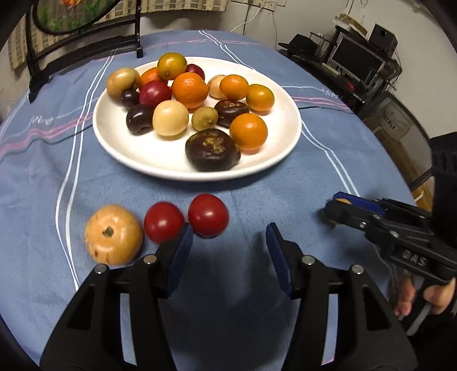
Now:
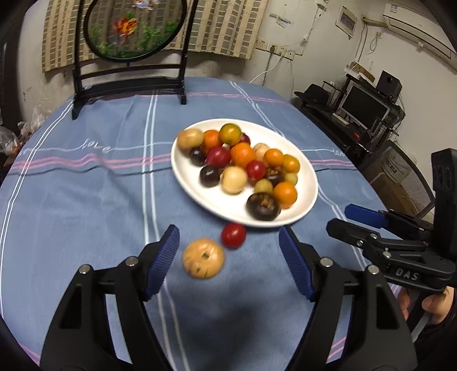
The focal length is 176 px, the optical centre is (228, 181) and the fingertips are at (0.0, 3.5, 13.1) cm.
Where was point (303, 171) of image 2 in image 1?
[279, 103]
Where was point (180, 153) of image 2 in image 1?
[111, 101]
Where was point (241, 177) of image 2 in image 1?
[177, 112]
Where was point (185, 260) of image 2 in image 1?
[85, 238]
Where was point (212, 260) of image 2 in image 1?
[117, 239]
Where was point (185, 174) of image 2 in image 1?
[112, 124]
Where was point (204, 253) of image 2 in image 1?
[106, 229]
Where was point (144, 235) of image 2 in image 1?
[56, 206]
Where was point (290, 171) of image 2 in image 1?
[258, 103]
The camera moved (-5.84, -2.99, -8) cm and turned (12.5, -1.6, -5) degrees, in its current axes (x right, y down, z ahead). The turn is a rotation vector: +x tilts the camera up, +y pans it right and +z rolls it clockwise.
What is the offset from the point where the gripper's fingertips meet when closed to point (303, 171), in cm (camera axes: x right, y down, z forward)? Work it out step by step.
In image 1: (279, 103)
Lens distortion: too large to triangulate
Depth ≈ 31.8 cm
Right of the camera ≈ 14.6 cm
Down from the camera ≈ -1.9 cm
From the fingertips = (right, down, depth) - fingertips = (14.6, -1.9, 31.8) - (0.0, 3.5, 13.1) = (14.6, -5.4, 18.7) cm
Would the fingertips close on that exact spot? no
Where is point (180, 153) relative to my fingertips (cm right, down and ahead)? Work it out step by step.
In image 1: (111, 101)
Lens distortion: too large to triangulate
Depth ≈ 27.3 cm
Right of the camera ≈ -7.6 cm
Down from the camera ≈ -4.5 cm
From the fingertips = (right, down, depth) - fingertips = (-7.6, -4.5, 27.3) - (0.0, 3.5, 13.1) = (-7.6, -8.0, 14.2) cm
Would the fingertips close on that exact spot? no
